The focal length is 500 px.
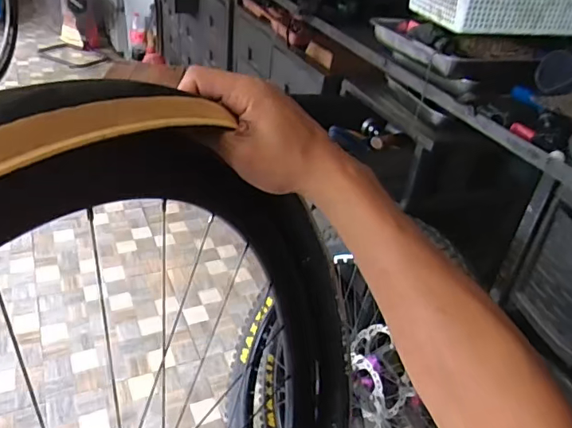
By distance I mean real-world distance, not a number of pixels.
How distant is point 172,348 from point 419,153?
890mm

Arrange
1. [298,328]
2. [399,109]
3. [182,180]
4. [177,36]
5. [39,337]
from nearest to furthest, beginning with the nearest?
[182,180], [298,328], [399,109], [39,337], [177,36]

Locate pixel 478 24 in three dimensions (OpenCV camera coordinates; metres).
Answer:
(0.340, -0.336, 0.882)

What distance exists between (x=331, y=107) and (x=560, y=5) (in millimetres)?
602

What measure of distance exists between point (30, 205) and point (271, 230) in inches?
10.90

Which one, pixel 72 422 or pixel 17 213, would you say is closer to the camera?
pixel 17 213

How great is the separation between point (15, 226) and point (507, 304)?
2.733ft

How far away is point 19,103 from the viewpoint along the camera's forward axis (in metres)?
0.24

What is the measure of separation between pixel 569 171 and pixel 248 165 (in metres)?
0.57

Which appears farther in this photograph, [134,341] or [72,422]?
[134,341]

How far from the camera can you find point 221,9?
198.1 centimetres

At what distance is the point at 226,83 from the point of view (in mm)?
357

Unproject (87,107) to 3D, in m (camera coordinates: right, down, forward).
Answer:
(-0.104, -0.055, 0.263)

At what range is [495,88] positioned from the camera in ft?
3.12

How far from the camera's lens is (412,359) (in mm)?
351

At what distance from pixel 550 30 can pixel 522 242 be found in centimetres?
40.2

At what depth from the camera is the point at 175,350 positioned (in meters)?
1.45

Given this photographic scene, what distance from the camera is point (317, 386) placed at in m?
0.64

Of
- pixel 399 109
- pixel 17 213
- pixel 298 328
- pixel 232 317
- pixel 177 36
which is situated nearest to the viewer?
pixel 17 213

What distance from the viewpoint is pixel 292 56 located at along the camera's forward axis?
1.41 m

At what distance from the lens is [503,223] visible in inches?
49.01

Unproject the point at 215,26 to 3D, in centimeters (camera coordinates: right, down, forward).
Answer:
(-28.6, -76.3, 204.7)

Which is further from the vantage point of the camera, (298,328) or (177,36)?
(177,36)
